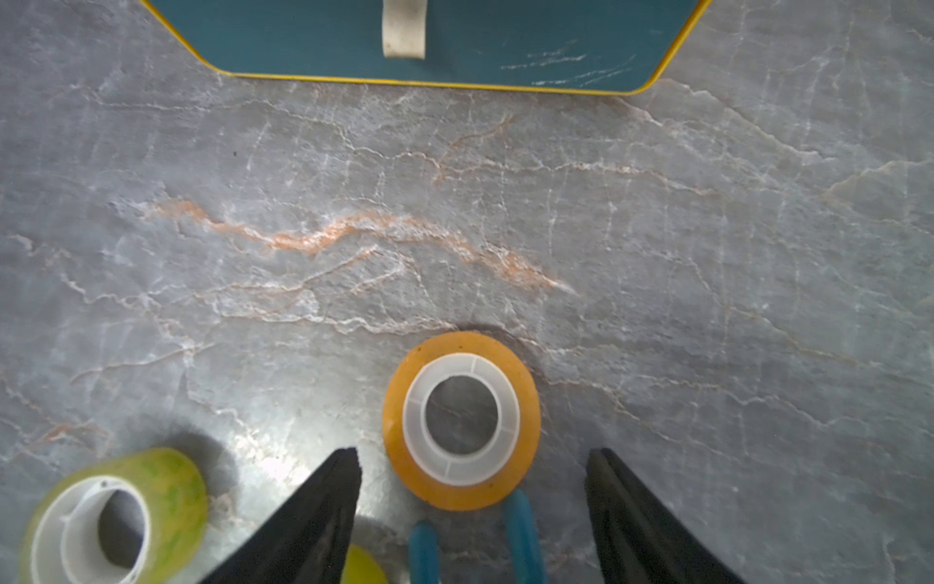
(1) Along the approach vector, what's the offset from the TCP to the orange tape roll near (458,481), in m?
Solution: 0.007 m.
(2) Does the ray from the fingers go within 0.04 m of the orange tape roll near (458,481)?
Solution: yes
